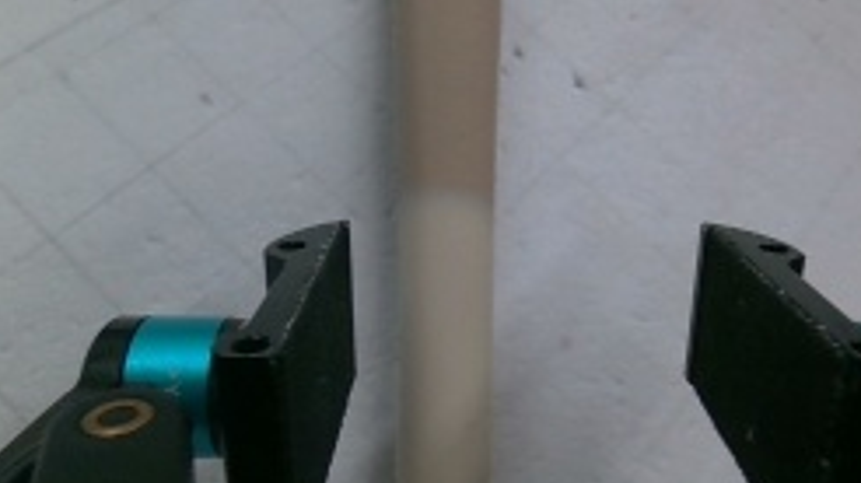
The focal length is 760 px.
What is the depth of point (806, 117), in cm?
17.5
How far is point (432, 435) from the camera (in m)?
0.115
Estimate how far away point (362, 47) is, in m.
0.151
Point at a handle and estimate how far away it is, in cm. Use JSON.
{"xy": [446, 92], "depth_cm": 13.2}
